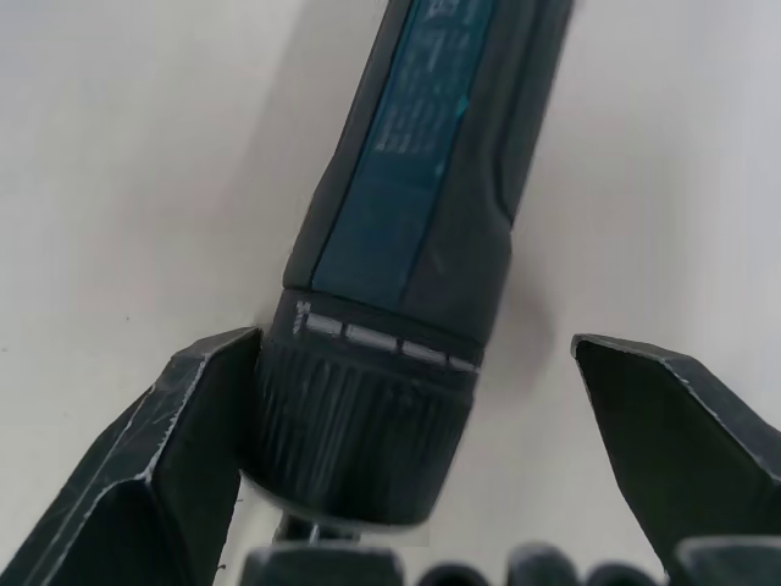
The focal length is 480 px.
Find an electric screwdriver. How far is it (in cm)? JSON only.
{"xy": [375, 342], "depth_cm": 7.7}
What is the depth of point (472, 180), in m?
0.083
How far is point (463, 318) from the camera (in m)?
0.080
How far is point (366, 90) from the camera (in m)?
0.088
